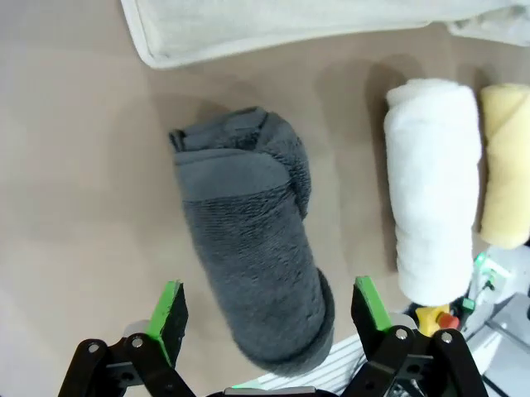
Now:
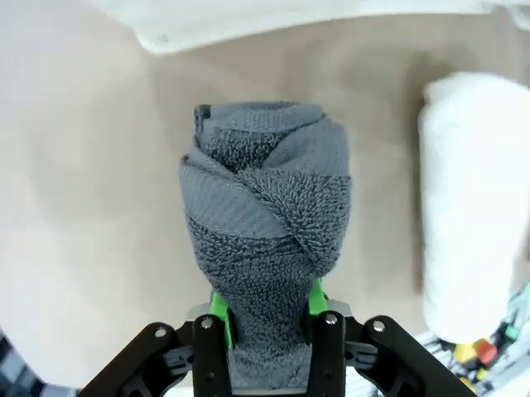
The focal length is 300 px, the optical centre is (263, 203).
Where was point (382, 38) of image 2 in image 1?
[347, 53]
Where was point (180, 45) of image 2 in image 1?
[180, 61]
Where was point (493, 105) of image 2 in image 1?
[444, 102]
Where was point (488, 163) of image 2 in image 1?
[443, 147]
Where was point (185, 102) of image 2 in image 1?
[184, 114]
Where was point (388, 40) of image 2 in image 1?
[352, 55]
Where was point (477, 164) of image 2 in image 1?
[435, 149]
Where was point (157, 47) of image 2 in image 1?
[158, 62]
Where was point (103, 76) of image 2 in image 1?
[101, 90]
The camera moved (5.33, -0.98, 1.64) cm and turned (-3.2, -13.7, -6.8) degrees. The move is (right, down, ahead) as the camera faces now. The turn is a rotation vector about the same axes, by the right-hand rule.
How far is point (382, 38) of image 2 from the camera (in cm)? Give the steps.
Same point in image 1: (347, 53)
Lens distortion: too large to triangulate
Depth: about 17.8 cm
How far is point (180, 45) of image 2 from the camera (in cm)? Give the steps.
Same point in image 1: (180, 61)
Lens distortion: too large to triangulate
Depth: about 17.0 cm
